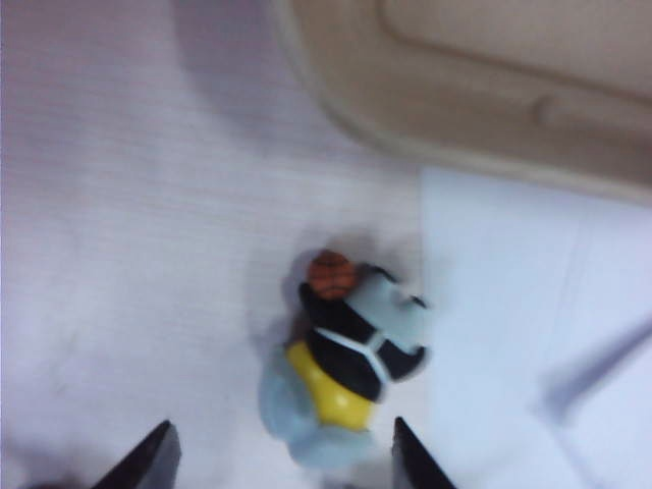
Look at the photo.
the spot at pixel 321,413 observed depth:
135 mm
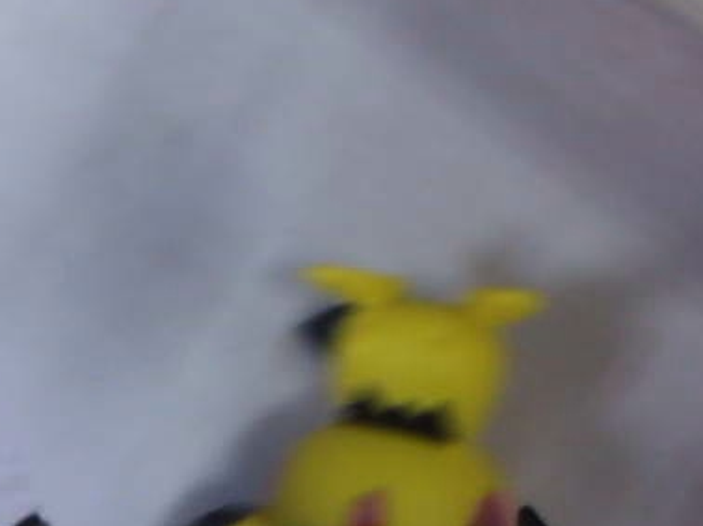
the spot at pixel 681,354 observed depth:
130 mm
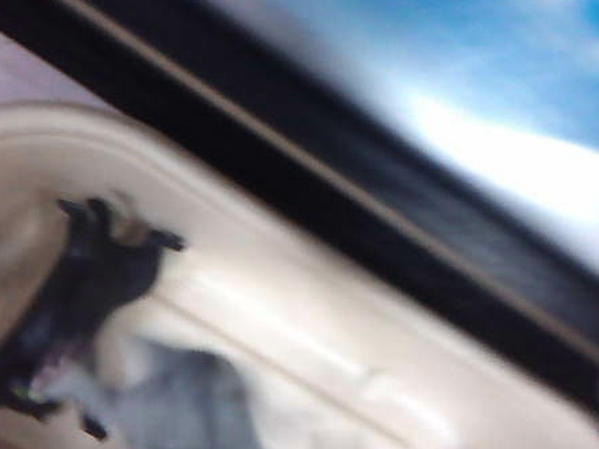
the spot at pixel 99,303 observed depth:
166 mm
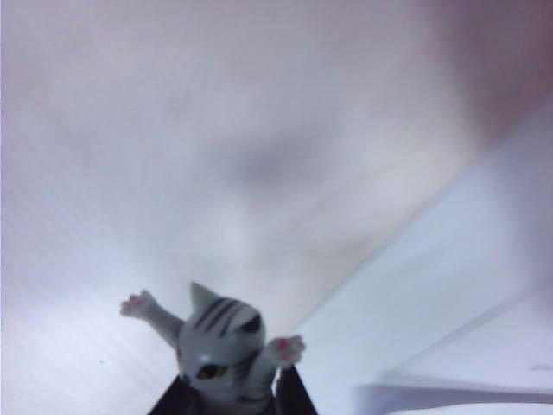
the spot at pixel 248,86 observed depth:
100 mm
